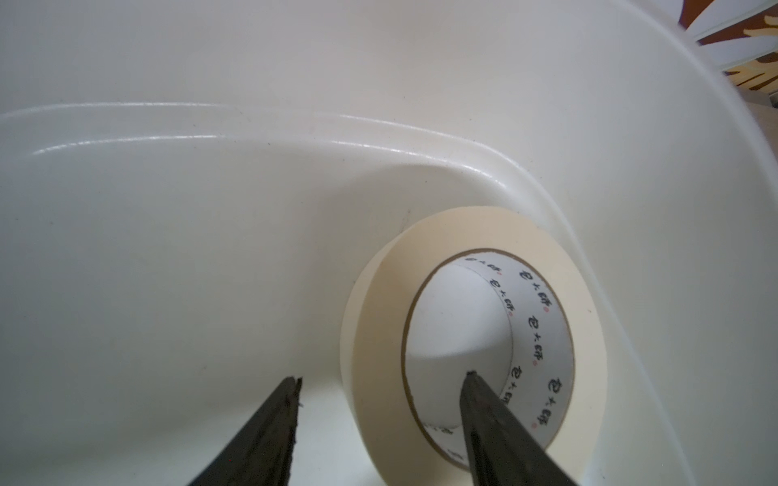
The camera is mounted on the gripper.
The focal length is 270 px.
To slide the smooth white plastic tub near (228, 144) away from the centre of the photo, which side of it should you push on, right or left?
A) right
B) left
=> A) right
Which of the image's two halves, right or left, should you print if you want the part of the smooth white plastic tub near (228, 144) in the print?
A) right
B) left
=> B) left
